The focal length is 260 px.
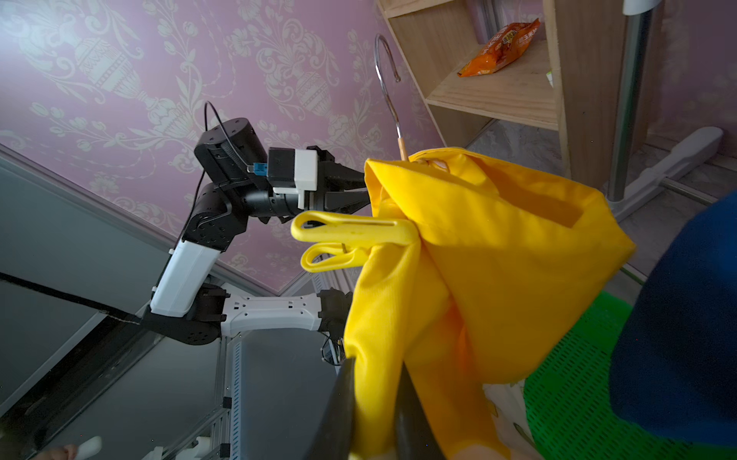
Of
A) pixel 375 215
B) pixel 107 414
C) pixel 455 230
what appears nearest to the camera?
pixel 455 230

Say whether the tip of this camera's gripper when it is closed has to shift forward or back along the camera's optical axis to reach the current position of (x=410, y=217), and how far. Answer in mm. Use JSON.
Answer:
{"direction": "forward", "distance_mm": 19}

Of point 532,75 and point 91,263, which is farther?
point 91,263

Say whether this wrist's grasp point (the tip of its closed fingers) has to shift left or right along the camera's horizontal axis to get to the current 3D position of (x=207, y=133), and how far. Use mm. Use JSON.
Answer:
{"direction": "left", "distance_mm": 202}

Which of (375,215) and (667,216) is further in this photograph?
(667,216)

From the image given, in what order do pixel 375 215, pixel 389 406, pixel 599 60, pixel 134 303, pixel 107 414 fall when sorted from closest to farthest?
pixel 389 406 < pixel 375 215 < pixel 599 60 < pixel 134 303 < pixel 107 414

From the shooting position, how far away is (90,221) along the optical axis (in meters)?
0.630

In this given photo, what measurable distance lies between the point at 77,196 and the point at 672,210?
1188mm

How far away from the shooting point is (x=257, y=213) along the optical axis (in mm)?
370

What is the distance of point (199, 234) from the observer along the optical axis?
0.356 metres

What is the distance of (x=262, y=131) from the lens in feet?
2.136

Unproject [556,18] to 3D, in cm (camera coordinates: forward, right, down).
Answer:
(31.3, 22.8, -23.5)

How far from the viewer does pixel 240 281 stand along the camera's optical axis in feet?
2.757

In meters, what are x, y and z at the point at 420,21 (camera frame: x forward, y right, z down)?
(0.619, 0.123, -0.457)

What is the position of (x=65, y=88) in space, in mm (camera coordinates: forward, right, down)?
(489, -576, -242)

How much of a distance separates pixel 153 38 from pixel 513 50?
720mm

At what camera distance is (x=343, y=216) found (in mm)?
107

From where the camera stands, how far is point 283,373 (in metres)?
0.746

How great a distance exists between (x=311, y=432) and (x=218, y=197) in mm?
559

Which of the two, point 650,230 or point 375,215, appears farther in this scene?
point 650,230

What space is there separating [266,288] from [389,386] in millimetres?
937

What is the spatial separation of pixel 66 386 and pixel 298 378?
104.2cm

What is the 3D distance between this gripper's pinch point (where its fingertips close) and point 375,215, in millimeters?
69

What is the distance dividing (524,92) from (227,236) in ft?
1.913

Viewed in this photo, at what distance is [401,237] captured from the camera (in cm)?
9.9

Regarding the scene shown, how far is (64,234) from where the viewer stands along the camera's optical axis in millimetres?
632

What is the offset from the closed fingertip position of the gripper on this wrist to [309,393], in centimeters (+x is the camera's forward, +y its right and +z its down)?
(57.1, -15.4, 35.3)
